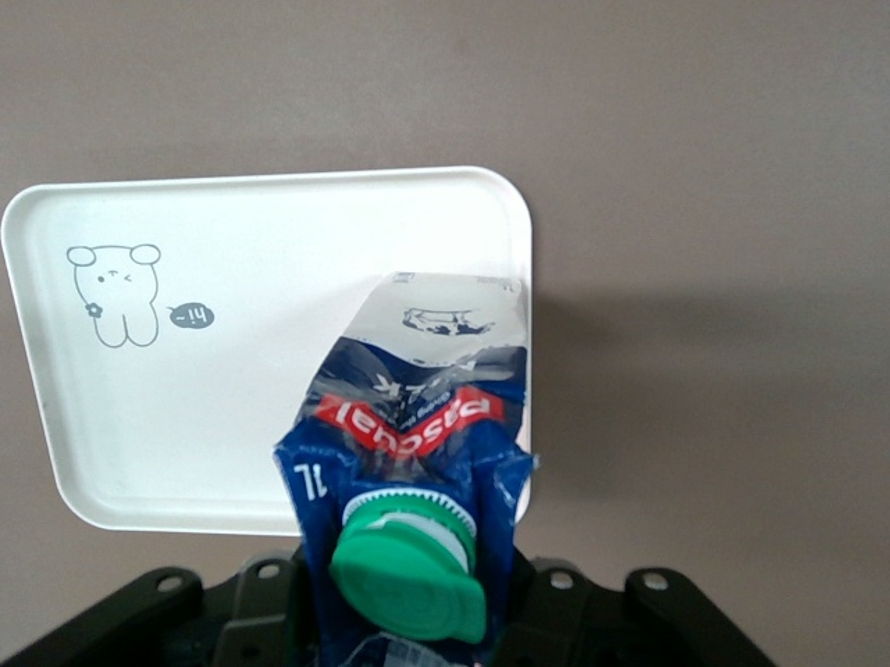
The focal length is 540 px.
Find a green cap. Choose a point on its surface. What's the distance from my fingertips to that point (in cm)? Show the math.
Where the fingertips would meet: at (413, 531), depth ≈ 16.4 cm
Green cap: at (409, 563), depth ≈ 10.3 cm
Forward = object depth - fingertip depth = 10.3 - 16.4 = -6.1 cm
Right of the fingertips ≈ 0.3 cm
Down from the fingertips ≈ -1.6 cm
Straight-line distance = √(forward² + right² + down²) = √((-6.1)² + 0.3² + (-1.6)²) = 6.3 cm
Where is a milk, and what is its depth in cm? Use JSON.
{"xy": [417, 417], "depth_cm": 12.9}
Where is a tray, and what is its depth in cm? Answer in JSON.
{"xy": [207, 388], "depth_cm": 33.7}
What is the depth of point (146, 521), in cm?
36.2
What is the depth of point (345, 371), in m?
0.150
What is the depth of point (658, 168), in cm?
28.2
